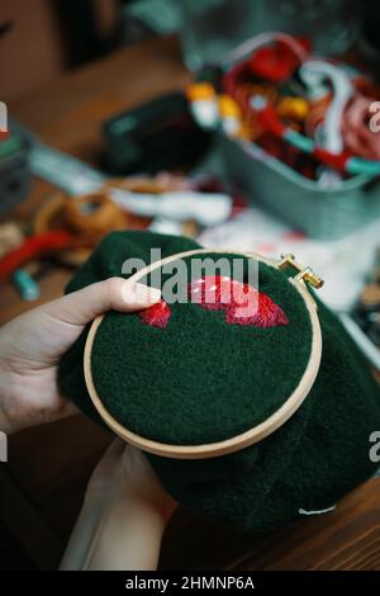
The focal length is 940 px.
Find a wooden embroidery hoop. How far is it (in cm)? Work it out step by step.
Location: (261, 426)
Edges: (122, 436), (322, 282)
Span in pixels = √((322 − 122)² + (436 − 282)²) = 252 px
Real span ≈ 17.5 cm
Depth = focal length × real span ÷ span in pixels = 940 × 17.5 ÷ 252 = 65.3 cm
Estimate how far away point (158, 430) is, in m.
0.654
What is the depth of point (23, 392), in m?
0.804
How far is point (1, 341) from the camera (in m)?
0.794
